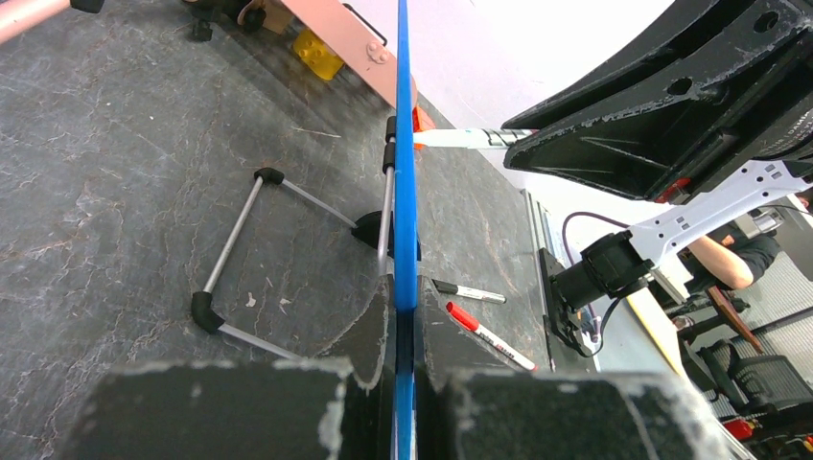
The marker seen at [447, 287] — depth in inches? 17.1 inches.
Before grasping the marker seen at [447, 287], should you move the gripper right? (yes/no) Yes.
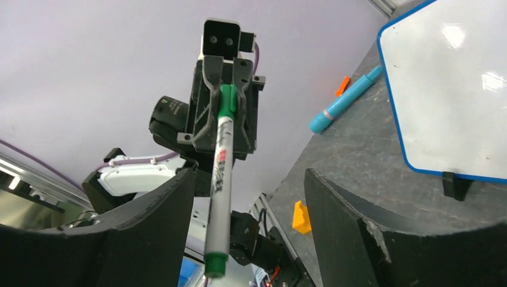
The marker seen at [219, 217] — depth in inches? 4.6 inches.
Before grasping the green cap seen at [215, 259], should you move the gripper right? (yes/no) No.
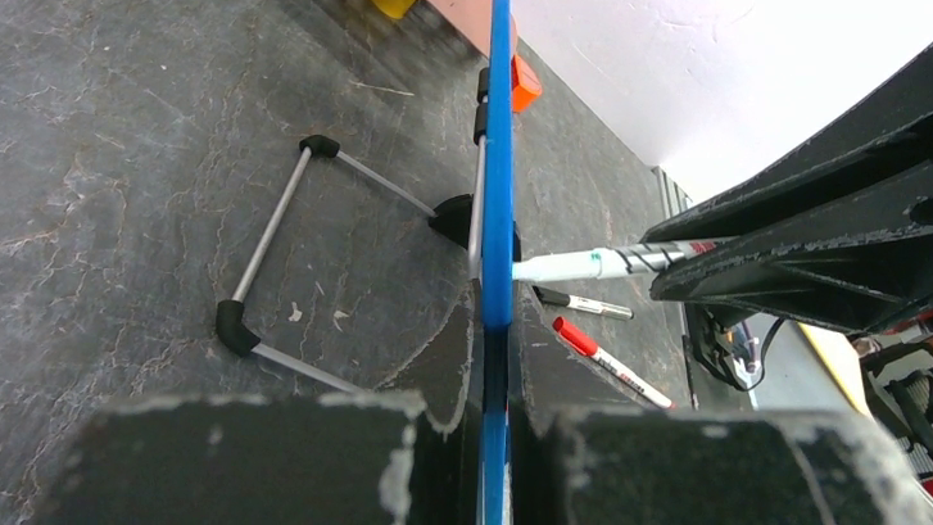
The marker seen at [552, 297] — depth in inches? 17.0 inches.
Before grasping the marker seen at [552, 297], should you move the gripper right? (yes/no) Yes.
